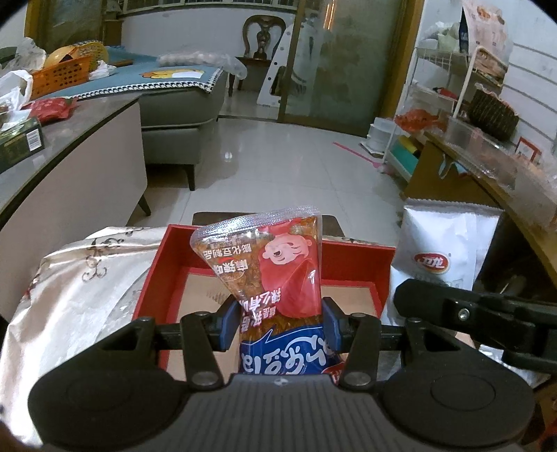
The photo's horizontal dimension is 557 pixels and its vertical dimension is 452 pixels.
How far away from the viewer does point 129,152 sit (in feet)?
1.78

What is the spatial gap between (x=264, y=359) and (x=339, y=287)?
0.23 meters

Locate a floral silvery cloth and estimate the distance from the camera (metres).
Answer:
(80, 289), 0.255 metres

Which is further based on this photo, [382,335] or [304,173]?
[304,173]

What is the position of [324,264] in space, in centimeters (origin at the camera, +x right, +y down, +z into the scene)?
(5.6, 2.7, 32.1)

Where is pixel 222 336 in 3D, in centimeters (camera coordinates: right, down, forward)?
(-2.3, 3.7, 9.7)

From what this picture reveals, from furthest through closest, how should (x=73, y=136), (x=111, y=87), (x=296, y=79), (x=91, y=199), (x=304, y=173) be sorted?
(x=296, y=79) → (x=304, y=173) → (x=111, y=87) → (x=91, y=199) → (x=73, y=136)

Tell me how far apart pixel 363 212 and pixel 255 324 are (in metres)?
0.95

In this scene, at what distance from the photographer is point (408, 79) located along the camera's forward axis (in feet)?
3.32

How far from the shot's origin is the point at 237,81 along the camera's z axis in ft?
7.73

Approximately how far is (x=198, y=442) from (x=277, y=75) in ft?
7.43

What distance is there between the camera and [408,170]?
3.324 ft

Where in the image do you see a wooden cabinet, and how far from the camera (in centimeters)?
(487, 181), 47.2 centimeters

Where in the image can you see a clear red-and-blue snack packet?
(272,271)

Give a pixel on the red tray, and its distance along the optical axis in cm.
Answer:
(352, 259), 31.8 cm

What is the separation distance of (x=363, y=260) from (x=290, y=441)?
11.78 inches

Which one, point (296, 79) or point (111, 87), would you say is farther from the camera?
point (296, 79)

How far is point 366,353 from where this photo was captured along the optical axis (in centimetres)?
7.1

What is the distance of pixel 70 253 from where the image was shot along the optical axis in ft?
0.88

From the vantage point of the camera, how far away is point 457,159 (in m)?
0.56

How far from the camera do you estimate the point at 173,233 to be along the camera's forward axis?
0.28m

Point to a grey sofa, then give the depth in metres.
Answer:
(181, 108), 0.653 metres
